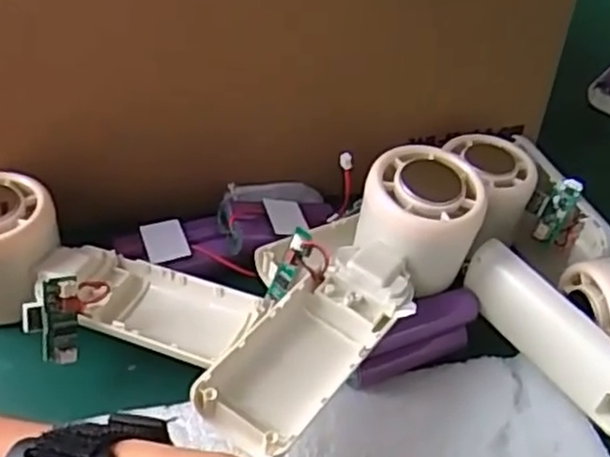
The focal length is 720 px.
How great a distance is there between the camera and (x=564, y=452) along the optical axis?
31.2cm

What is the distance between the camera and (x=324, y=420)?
32.4 centimetres

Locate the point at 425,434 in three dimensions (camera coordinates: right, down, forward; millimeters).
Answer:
(53, 91, 315)

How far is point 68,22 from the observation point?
0.324 metres

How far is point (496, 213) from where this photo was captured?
0.389m

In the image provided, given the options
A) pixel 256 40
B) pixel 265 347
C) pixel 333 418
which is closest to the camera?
pixel 265 347

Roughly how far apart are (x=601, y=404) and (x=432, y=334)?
0.269 ft

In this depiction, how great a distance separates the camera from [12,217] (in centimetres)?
34.6

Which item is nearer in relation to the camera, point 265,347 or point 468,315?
point 265,347

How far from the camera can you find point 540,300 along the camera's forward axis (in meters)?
0.331

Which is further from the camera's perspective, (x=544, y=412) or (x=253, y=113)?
(x=253, y=113)

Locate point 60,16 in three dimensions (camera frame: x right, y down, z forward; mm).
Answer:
(-104, -91, 320)

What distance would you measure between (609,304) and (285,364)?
0.157 metres

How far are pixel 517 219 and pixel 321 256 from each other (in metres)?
0.136

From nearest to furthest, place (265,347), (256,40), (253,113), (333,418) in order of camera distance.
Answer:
(265,347), (333,418), (256,40), (253,113)

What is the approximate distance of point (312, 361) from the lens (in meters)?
0.294

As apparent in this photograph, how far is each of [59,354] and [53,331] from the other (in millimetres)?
12

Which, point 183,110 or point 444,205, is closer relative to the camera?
point 444,205

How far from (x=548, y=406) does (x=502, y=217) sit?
0.358 ft

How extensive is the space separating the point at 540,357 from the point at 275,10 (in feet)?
0.684

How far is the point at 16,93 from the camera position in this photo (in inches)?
13.63

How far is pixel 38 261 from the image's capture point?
0.350 metres

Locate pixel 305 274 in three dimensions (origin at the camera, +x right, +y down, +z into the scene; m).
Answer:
(0.001, 0.020, 0.311)
